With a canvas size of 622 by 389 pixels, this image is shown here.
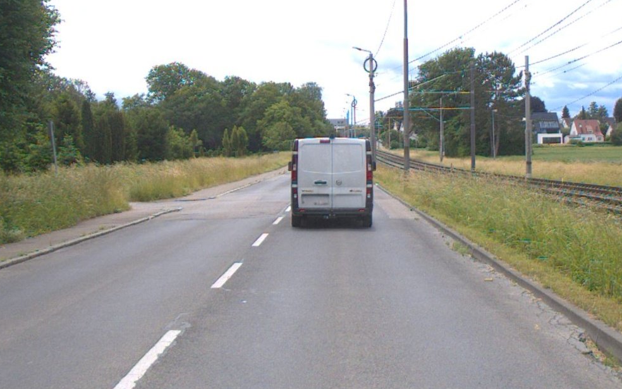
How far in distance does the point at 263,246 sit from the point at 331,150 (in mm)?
4283

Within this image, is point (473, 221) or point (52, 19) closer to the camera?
point (473, 221)

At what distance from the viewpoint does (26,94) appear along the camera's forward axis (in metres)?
28.9

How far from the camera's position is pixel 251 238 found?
19933mm

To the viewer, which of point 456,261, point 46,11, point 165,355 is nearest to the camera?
point 165,355

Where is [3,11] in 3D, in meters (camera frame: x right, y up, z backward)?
(-8.19, 4.66, -27.58)

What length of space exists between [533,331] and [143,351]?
3.46 meters

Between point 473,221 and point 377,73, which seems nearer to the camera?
point 473,221

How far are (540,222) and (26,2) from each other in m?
18.5

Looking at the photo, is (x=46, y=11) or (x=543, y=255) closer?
(x=543, y=255)

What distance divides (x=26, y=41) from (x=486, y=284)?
57.6ft

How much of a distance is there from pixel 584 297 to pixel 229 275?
519cm

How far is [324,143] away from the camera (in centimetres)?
2197

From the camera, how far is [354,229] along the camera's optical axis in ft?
73.7

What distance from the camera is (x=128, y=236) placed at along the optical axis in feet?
72.8

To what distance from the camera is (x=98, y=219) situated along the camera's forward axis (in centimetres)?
2846

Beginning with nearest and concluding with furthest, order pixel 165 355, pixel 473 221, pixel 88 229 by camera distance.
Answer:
pixel 165 355
pixel 473 221
pixel 88 229

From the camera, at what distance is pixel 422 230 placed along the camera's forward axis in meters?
22.2

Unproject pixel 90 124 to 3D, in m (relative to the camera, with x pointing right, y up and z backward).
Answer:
(-13.96, 4.22, -65.57)

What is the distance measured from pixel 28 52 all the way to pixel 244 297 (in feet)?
56.3

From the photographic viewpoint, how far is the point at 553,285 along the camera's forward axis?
11.5 metres

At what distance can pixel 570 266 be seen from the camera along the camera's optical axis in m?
12.7

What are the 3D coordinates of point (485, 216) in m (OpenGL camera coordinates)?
(3.26, -0.39, -18.95)
